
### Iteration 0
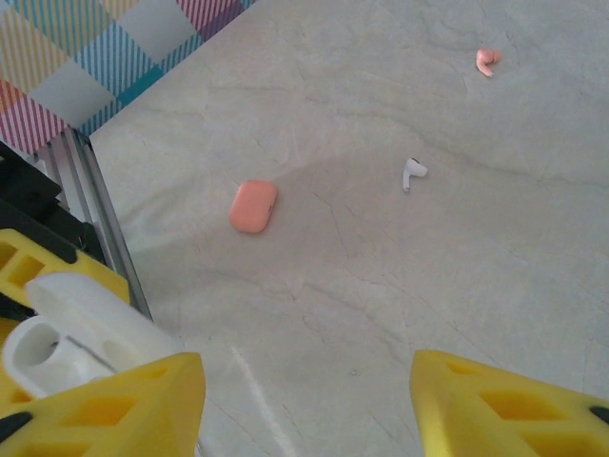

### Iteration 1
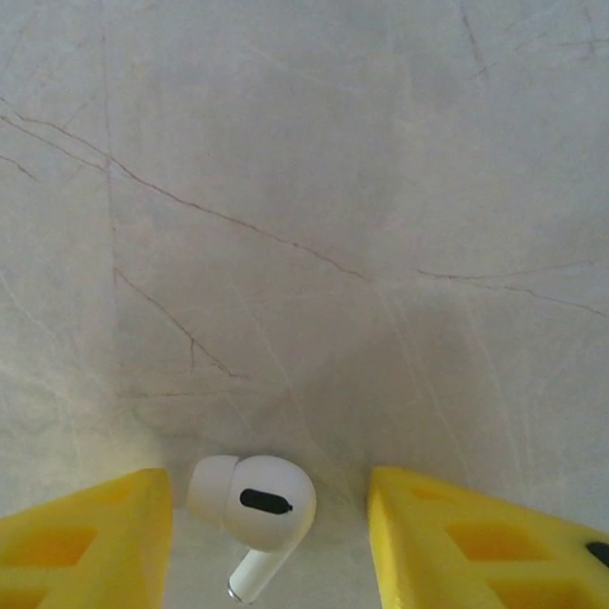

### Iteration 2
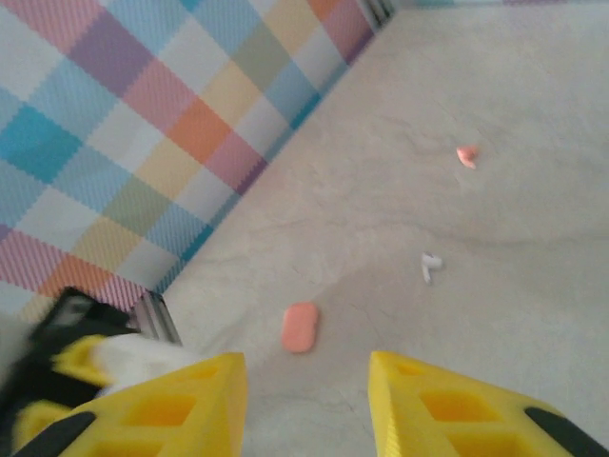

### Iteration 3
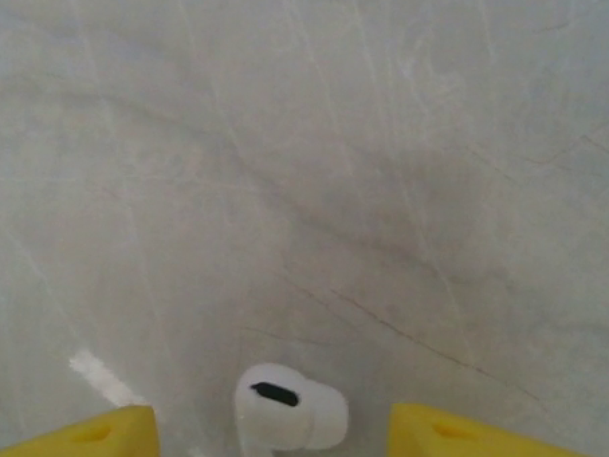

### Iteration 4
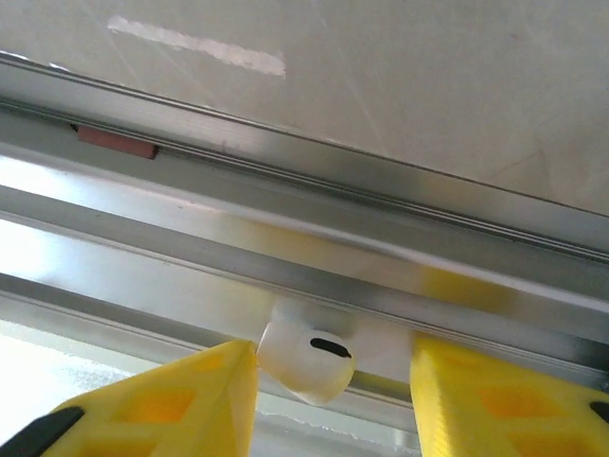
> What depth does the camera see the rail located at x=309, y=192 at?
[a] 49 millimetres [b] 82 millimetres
[b] 82 millimetres
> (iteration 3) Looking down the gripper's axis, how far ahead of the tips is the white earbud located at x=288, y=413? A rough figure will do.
8 millimetres
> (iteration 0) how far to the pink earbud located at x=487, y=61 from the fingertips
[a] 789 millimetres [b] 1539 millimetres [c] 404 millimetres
[c] 404 millimetres
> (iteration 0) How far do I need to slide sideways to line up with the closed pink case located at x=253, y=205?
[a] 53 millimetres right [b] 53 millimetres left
[b] 53 millimetres left
